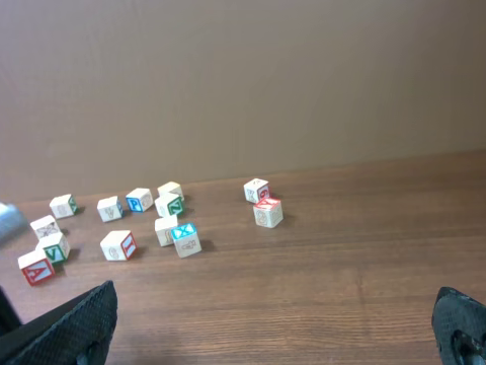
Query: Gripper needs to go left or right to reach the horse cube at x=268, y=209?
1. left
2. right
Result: 1
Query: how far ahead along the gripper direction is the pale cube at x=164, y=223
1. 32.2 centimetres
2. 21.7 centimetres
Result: 1
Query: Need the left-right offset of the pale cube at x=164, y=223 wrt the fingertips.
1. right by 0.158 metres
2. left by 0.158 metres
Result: 2
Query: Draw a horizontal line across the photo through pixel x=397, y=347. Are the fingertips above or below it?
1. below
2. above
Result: 2
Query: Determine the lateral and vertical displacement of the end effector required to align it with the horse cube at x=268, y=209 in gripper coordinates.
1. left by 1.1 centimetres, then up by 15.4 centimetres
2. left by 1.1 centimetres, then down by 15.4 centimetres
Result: 2
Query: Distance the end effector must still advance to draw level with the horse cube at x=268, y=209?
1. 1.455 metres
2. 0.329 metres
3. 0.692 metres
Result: 2
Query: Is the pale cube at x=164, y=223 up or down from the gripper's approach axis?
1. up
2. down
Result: 2
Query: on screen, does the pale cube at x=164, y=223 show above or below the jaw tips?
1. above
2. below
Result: 1
